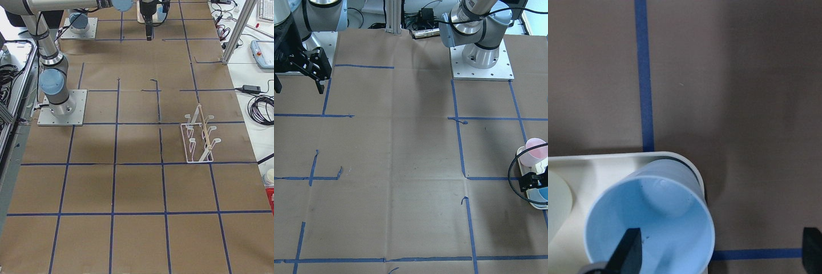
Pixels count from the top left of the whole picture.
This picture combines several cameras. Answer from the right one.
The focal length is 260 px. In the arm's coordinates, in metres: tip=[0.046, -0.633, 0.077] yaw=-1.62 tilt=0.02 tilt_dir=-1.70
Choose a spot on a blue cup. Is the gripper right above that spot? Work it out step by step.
Blue cup: pixel (648, 229)
Going straight down, the gripper lands at: (716, 191)
Error right in the picture ≈ -0.057 m
Error up in the picture ≈ -0.021 m
Picture right, in the arm's axes = (cos(yaw), sin(yaw)) = (cos(-1.62), sin(-1.62)) = (-0.049, -0.999)
Picture up, in the arm's axes = (-sin(yaw), cos(yaw)) = (0.999, -0.049)
Move = error right × picture right + error up × picture up = -0.057 × (-0.049, -0.999) + (-0.021) × (0.999, -0.049) = (-0.018, 0.058) m
Target = tip + move = (0.046, -0.633) + (-0.018, 0.058) = (0.028, -0.575) m
Length of the move = √((-0.018)² + 0.058²) = 0.061 m
Lined up (within 0.02 m)? 0.061 ≥ 0.02, so no
